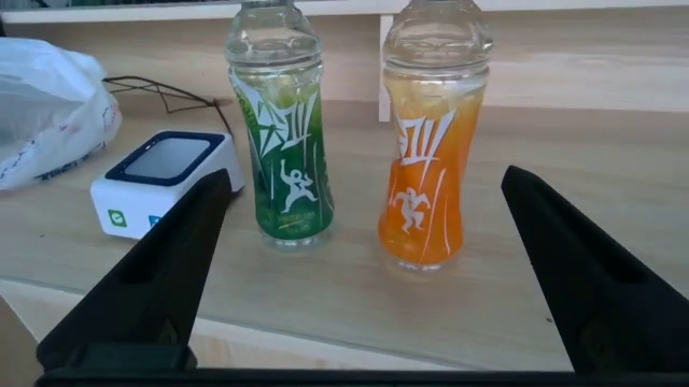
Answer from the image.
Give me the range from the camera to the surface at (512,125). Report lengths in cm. about 51.2cm
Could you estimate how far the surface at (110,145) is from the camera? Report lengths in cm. about 54.6cm
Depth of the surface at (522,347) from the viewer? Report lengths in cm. about 22.8cm
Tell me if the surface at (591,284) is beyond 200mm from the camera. no
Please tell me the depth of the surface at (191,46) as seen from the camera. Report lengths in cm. about 69.0cm
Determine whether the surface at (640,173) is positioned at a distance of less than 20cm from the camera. no
